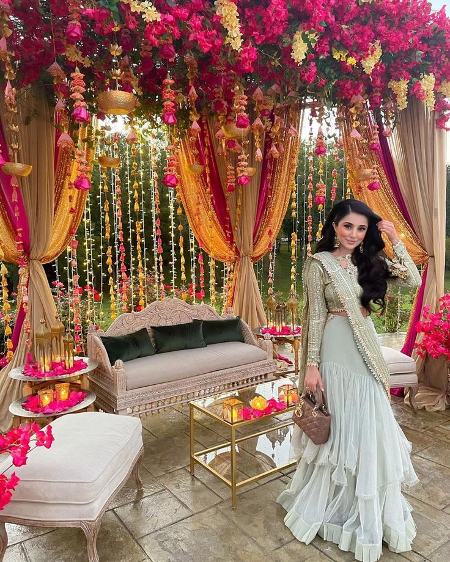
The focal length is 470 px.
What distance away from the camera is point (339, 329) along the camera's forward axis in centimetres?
233

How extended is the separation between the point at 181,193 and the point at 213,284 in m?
1.04

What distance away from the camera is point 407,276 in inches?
93.5

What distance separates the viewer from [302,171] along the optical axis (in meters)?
7.57

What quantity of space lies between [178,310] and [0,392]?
5.38ft

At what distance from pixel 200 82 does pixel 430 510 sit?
141 inches

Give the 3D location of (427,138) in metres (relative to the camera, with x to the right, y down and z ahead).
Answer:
(1.86, -1.32, 4.31)

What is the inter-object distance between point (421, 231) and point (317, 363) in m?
2.65

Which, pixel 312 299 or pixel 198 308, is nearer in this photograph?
pixel 312 299

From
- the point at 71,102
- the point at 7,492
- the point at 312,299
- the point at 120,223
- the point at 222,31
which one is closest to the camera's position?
the point at 7,492

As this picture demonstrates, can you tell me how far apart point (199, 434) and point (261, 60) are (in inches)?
115

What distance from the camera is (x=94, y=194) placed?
6570 mm

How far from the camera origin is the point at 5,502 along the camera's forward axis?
1.87 m

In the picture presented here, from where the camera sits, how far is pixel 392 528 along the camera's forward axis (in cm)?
223

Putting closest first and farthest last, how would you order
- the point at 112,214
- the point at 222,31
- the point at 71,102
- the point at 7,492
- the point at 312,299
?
the point at 7,492
the point at 312,299
the point at 222,31
the point at 71,102
the point at 112,214

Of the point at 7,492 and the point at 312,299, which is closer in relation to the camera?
the point at 7,492

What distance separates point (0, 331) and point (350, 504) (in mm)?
4195

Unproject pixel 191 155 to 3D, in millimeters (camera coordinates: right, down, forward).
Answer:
(-326, -1209, 4500)

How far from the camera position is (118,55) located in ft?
10.5

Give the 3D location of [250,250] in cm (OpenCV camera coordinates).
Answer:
(27, -32, 496)

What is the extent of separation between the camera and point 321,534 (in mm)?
2350

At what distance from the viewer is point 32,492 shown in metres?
2.08

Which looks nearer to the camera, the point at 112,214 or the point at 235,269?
the point at 235,269
